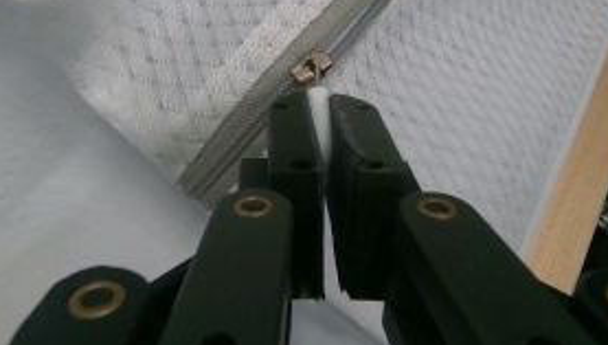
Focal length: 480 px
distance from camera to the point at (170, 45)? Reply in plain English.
It's roughly 0.130 m from the lens.
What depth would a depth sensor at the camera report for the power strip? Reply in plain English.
I can't find the power strip in this picture.
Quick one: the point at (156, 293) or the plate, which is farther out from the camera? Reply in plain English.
No plate in view, so I can't say.
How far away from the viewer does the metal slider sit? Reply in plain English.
It's 0.137 m away.
